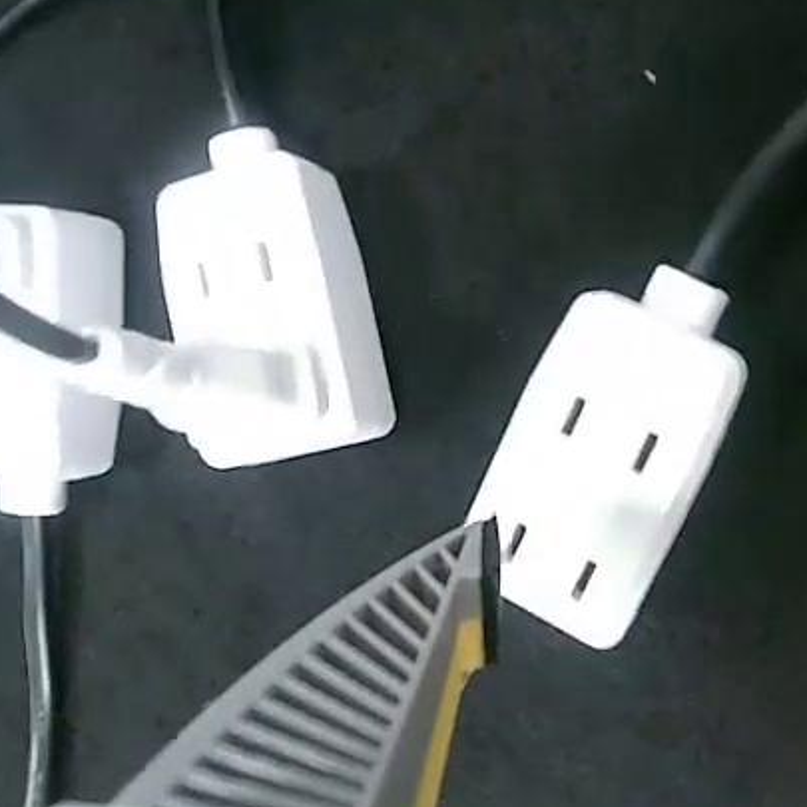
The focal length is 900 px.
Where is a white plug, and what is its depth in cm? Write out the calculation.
Position in the image: (632, 391)
Edge pixels: (527, 609), (692, 277)
Apparent size = √((692 - 527)² + (609 - 277)²) = 371 px
Actual size ≈ 5.3 cm
Distance from the camera = focal length × actual size / apparent size = 900 × 5.3 / 371 = 12.9 cm
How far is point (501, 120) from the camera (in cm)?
15.9
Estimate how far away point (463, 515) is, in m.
0.161
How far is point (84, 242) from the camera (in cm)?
16.3
